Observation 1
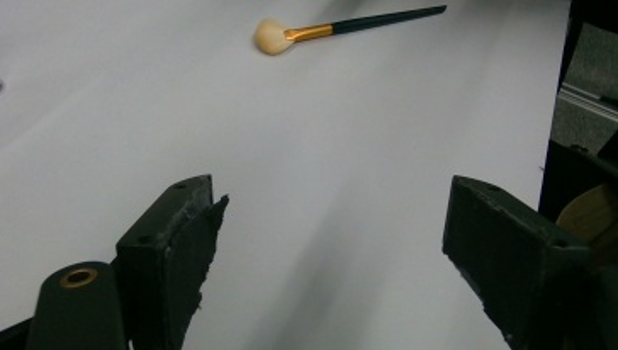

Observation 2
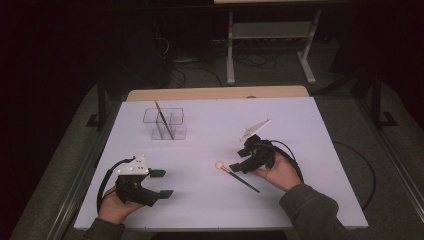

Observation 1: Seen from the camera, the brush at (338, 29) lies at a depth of 26.4 cm.
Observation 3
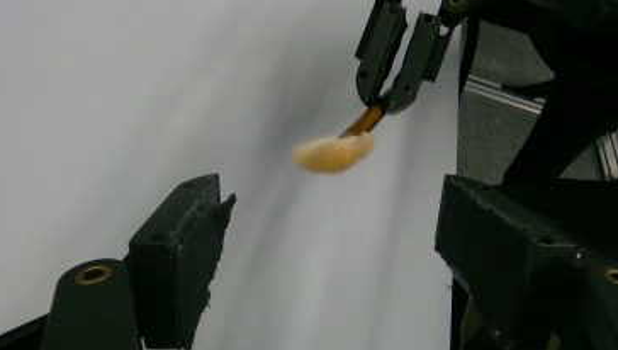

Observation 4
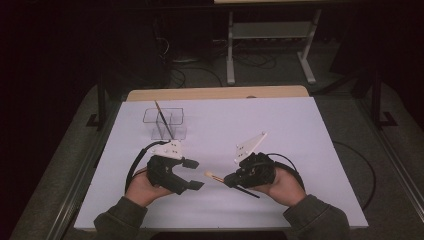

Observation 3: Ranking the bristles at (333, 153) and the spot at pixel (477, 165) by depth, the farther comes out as the spot at pixel (477, 165).
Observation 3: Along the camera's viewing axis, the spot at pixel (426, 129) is 29.5 cm out.
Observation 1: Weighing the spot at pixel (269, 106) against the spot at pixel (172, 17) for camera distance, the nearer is the spot at pixel (269, 106).
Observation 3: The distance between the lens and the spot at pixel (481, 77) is 140.8 cm.
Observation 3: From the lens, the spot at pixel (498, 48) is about 153.7 cm away.
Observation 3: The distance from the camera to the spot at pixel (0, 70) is 25.6 cm.
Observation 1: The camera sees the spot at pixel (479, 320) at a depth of 16.8 cm.
